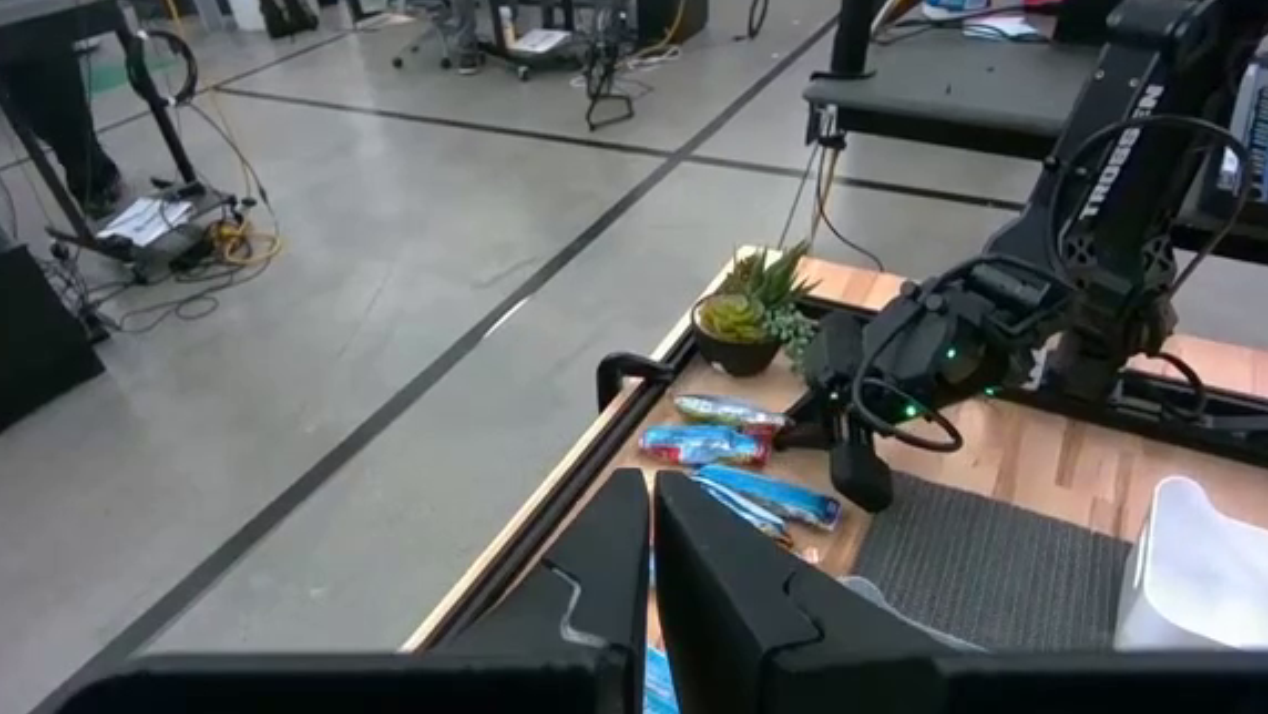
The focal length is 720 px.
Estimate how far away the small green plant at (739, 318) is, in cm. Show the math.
Actual size: about 6.5 cm
Edges: (699, 318), (763, 318)
Size in pixels = 763 - 699 = 64 px
Distance = focal length * actual size / size in pixels = 720 * 6.5 / 64 = 73.1 cm
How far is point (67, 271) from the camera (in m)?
2.751
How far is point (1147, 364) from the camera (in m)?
0.712
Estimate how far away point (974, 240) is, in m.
2.480
